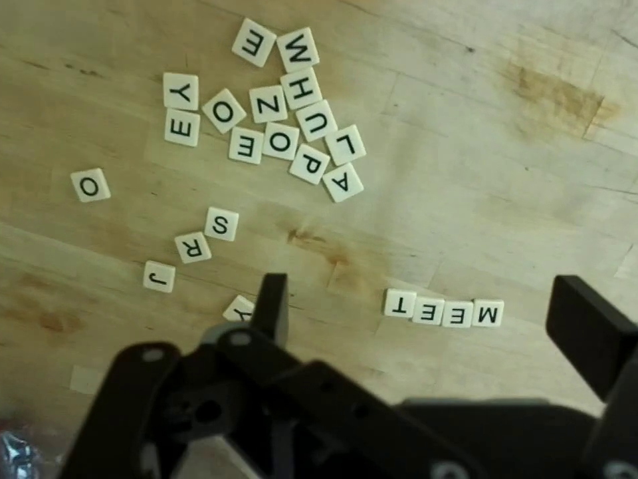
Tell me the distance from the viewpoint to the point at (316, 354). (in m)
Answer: around 0.334 m
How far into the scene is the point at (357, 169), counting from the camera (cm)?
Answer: around 28.3 cm
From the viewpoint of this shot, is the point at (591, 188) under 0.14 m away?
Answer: no
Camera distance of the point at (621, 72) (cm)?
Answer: around 25.6 cm
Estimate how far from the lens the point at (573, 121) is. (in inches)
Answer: around 10.5 in
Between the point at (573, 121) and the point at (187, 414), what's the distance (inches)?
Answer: around 10.0 in
